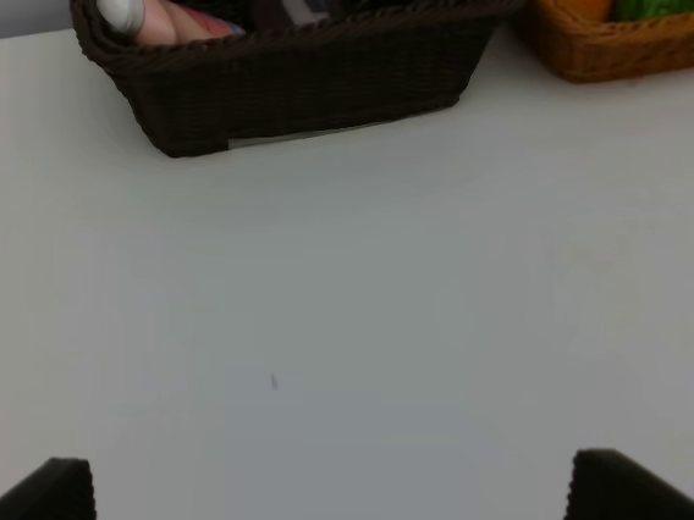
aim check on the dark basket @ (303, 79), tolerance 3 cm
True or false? true
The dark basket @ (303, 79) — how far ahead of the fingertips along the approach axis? about 40.7 cm
